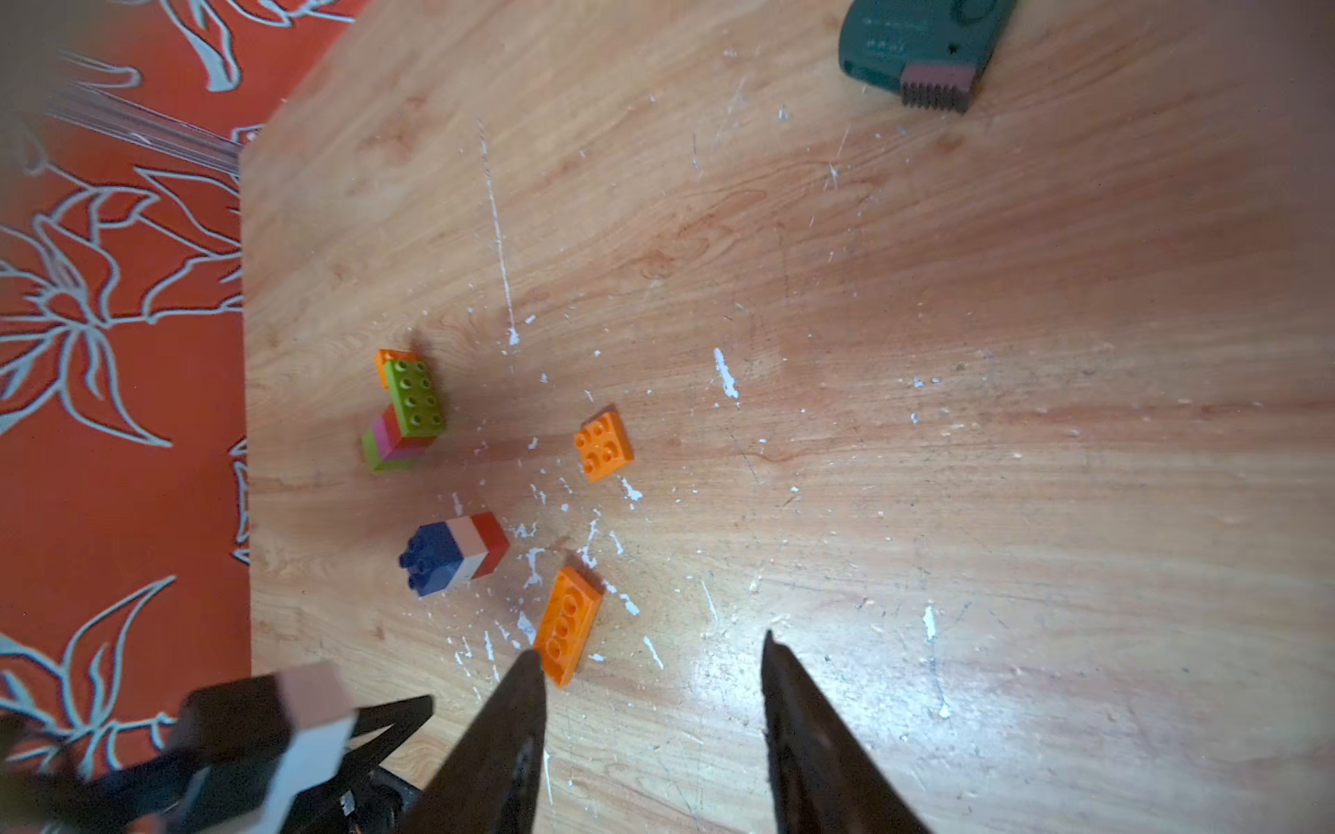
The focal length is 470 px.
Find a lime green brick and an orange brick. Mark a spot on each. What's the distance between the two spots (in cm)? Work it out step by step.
Lime green brick: pixel (414, 395), depth ≈ 38.7 cm
Orange brick: pixel (600, 441), depth ≈ 28.9 cm
Offset across the image ≈ 16.7 cm
Depth offset = 38.7 - 28.9 = 9.8 cm
Total distance = √(offset across the image² + depth offset²) = √(16.7² + 9.8²) = 19.4 cm
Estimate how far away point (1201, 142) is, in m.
0.16
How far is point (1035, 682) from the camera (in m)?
0.18
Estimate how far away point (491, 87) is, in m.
0.37
